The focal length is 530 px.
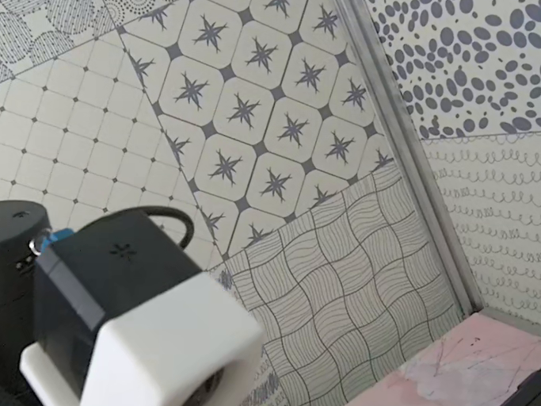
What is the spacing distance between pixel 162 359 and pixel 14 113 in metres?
0.663

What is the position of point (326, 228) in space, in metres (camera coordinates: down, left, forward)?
(0.038, -0.084, 0.836)

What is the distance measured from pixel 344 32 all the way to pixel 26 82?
1.529 ft

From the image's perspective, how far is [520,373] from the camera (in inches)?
27.51

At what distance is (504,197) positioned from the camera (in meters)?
0.731

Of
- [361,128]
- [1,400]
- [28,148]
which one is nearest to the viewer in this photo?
[1,400]

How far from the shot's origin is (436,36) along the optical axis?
70.6 cm

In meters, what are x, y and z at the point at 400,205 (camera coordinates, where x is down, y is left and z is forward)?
(0.005, -0.206, 0.880)

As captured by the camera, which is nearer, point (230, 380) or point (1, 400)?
point (230, 380)

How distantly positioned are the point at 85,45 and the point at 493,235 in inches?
24.47

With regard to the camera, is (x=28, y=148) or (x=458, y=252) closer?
(x=28, y=148)

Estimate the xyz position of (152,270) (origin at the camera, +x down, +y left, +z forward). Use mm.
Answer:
(13, 26, 113)

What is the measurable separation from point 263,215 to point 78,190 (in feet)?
0.881

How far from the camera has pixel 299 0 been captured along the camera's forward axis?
79.9 cm

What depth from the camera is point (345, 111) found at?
2.741ft

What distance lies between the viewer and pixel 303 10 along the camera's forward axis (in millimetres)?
803

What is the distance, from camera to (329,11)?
81.7 centimetres

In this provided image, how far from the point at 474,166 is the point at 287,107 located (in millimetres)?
273

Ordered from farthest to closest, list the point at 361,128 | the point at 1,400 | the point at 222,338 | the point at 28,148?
1. the point at 361,128
2. the point at 28,148
3. the point at 1,400
4. the point at 222,338

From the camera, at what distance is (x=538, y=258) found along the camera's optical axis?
28.94 inches

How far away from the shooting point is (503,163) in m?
0.707

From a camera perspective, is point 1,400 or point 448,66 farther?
point 448,66

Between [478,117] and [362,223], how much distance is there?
0.764 ft
